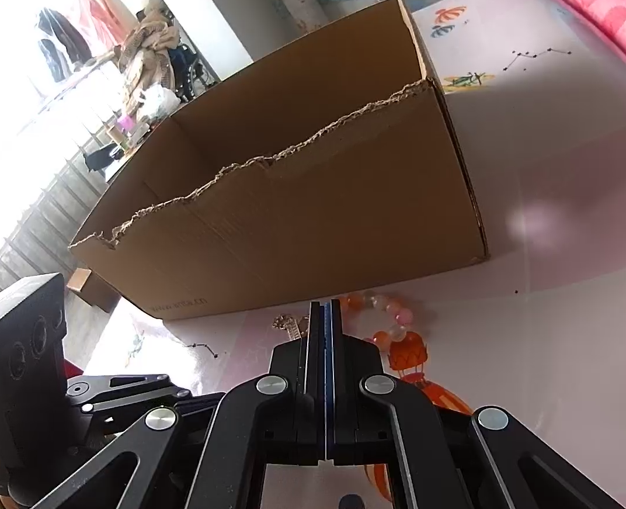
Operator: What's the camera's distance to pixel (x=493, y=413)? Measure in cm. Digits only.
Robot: 6.7
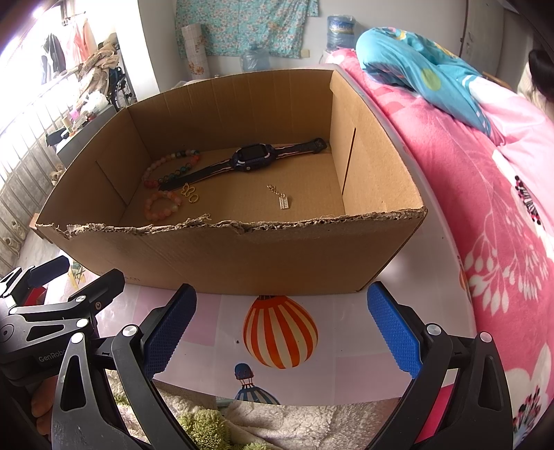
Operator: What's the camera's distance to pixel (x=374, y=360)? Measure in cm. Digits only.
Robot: 13.7
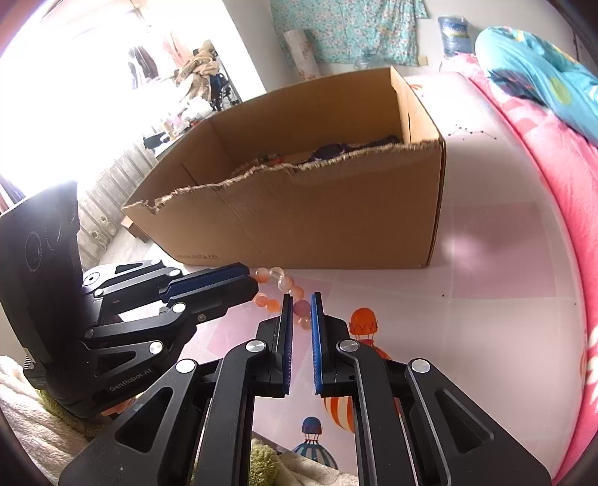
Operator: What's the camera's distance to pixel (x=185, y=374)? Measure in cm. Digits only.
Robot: 6.0
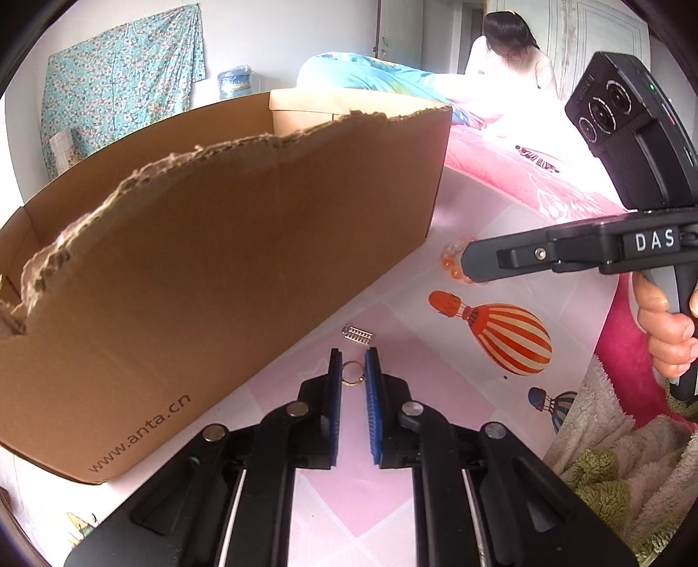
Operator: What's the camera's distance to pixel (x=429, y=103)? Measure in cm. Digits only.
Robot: 13.5
